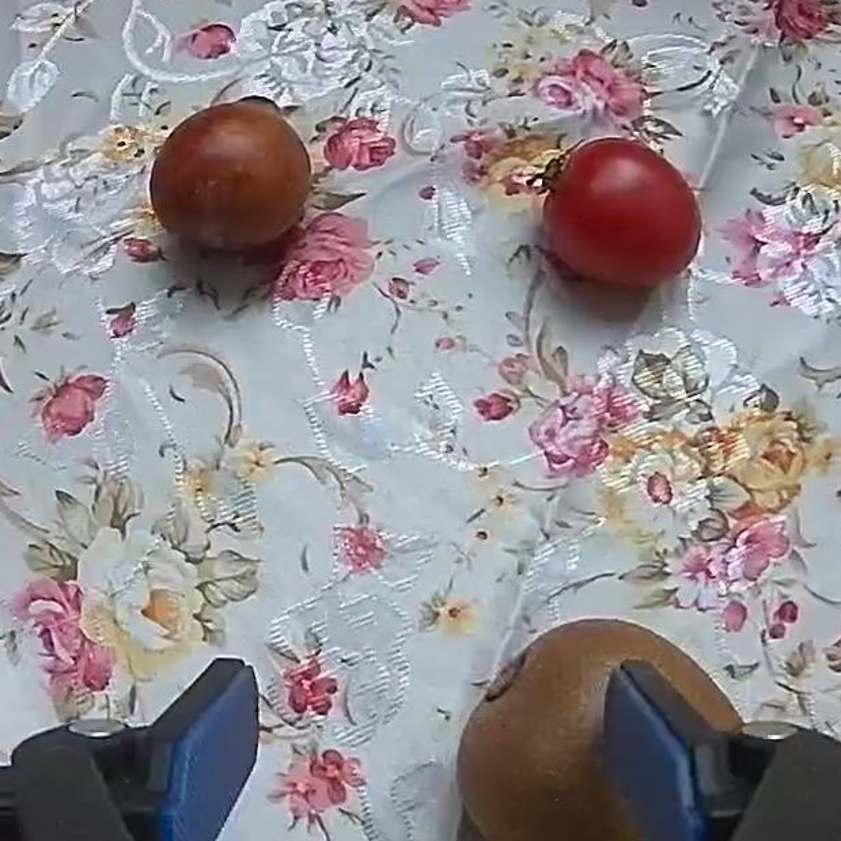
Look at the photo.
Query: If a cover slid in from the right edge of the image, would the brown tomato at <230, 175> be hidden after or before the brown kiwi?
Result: after
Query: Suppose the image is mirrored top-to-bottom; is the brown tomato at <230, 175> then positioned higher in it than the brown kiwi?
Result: no
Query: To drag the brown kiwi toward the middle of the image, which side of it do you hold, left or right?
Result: left
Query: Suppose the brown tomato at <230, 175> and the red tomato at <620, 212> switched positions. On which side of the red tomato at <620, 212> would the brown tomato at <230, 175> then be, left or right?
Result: right
